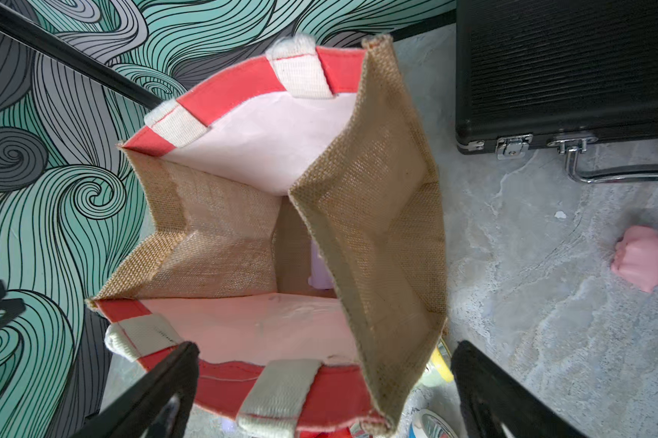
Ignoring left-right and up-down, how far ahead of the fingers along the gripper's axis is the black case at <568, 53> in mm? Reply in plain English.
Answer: In the pointing direction, the distance still to close between the jaws and the black case at <568, 53> is 209 mm.
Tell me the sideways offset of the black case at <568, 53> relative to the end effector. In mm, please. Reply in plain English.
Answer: Relative to the jaws, the side-to-side position of the black case at <568, 53> is 227 mm to the right.
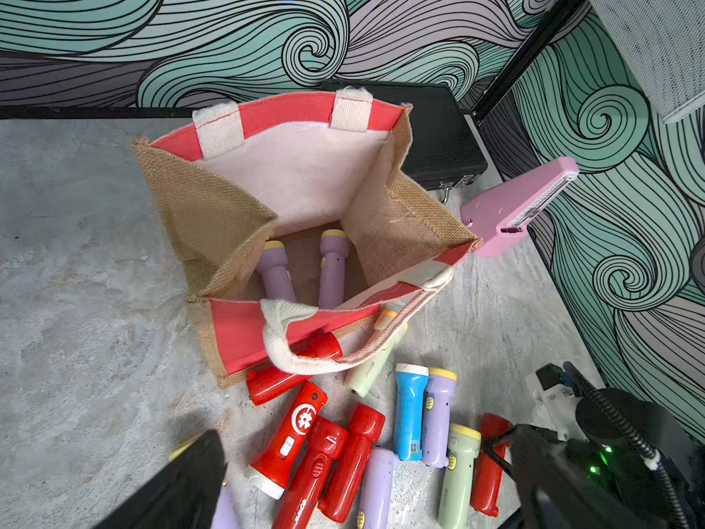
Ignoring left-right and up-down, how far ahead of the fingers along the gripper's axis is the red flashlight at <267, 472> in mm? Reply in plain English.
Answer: In the pointing direction, the distance still to close between the jaws and the red flashlight at <267, 472> is 131 mm.
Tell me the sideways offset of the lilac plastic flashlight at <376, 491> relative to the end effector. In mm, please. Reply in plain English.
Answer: Relative to the jaws, the side-to-side position of the lilac plastic flashlight at <376, 491> is 13 mm to the right.
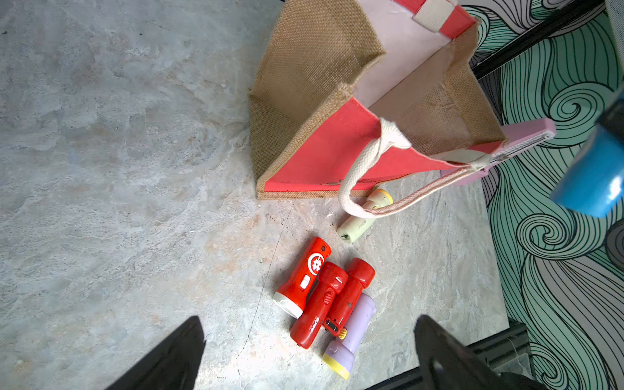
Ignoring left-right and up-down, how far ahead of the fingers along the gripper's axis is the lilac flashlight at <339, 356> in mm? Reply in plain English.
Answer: In the pointing direction, the distance still to close between the jaws and the lilac flashlight at <339, 356> is 131 mm.
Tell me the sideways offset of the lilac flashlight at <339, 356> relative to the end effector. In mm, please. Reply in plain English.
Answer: Relative to the jaws, the side-to-side position of the lilac flashlight at <339, 356> is 47 mm to the right.
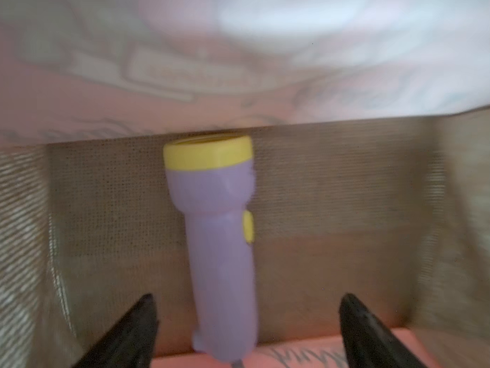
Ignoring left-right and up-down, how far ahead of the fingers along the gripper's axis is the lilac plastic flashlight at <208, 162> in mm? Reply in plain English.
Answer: In the pointing direction, the distance still to close between the jaws and the lilac plastic flashlight at <208, 162> is 45 mm.
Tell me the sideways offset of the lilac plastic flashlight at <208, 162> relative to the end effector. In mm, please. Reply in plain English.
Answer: Relative to the jaws, the side-to-side position of the lilac plastic flashlight at <208, 162> is 20 mm to the left.
